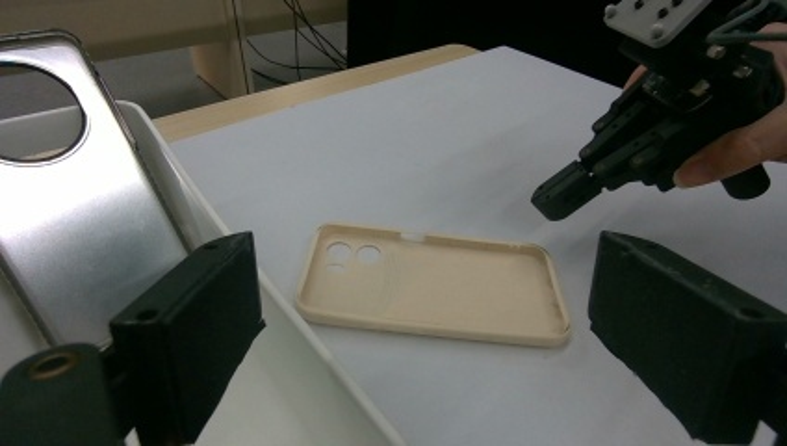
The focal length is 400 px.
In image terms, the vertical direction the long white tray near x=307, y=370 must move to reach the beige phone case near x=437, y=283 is up.
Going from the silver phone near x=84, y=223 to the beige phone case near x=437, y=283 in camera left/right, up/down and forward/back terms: 199 millimeters to the right, 40 millimeters down and 49 millimeters forward.
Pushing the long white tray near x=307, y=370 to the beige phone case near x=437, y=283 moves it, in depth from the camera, farther
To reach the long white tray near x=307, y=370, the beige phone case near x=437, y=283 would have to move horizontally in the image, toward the left.
